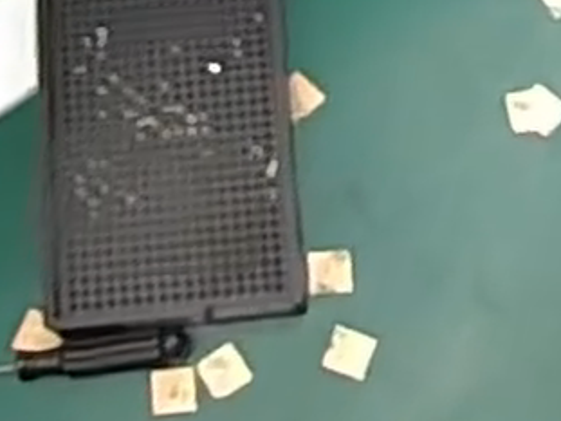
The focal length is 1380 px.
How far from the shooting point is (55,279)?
0.497 metres

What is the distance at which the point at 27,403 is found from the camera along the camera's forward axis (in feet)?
1.640

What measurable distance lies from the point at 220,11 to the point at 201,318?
0.114 metres

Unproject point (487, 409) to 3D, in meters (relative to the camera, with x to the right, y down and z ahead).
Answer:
(0.074, 0.070, 0.493)

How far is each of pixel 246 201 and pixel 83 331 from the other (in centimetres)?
7.2

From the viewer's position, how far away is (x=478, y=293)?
50.1 centimetres

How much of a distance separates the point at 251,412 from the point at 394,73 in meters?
0.135

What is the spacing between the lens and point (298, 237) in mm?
495

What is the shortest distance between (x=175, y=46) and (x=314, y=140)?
0.063m

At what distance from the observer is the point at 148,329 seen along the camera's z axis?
1.612 ft

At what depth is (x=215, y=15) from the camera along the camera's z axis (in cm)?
51.3

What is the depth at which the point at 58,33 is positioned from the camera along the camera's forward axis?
20.31 inches

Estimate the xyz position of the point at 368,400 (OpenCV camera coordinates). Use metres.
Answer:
(0.032, 0.067, 0.497)

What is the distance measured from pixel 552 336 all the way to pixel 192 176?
0.142 meters

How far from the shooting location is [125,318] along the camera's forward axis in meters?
0.490

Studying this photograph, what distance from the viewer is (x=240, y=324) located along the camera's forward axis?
1.634ft

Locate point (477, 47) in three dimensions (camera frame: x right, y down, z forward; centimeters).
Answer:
(7.5, -6.2, 51.7)

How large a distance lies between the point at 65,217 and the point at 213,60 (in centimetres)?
7.8
